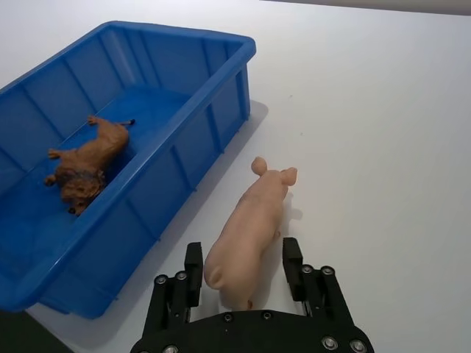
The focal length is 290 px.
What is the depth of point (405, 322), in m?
0.161
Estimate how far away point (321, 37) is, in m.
0.367
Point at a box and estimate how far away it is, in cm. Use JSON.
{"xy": [213, 125], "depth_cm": 22.9}
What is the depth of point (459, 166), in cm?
21.8
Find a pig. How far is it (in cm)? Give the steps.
Location: (250, 220)
Opposite edges: (225, 224), (272, 242)
Span in pixels = sqrt((272 - 225)^2 + (242 - 224)^2) = 50 px
Actual span: about 2.9 cm
Depth = focal length * actual span / span in pixels = 290 * 2.9 / 50 = 16.8 cm
